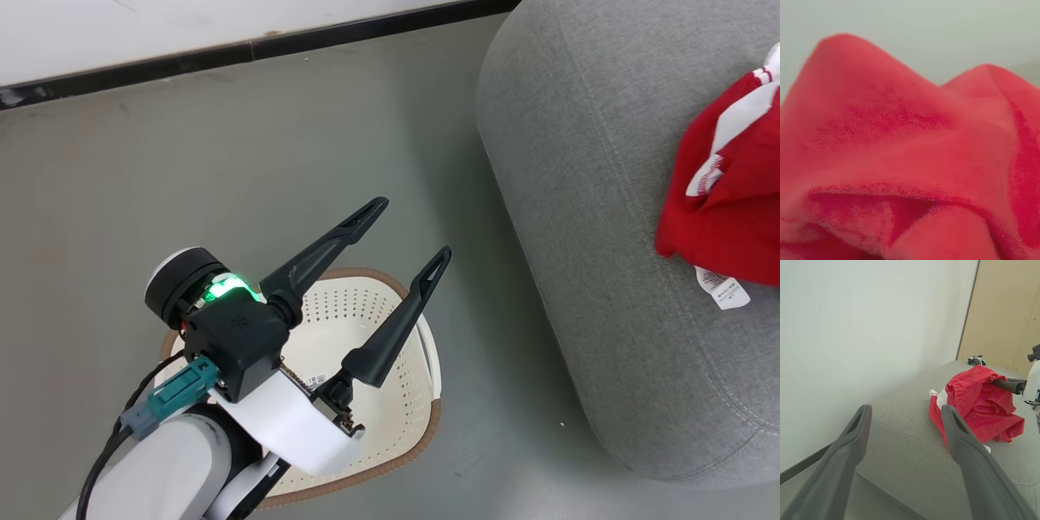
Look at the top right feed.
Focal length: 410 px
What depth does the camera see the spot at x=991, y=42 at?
707 mm.

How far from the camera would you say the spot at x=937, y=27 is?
685 mm.

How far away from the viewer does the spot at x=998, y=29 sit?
696 mm.

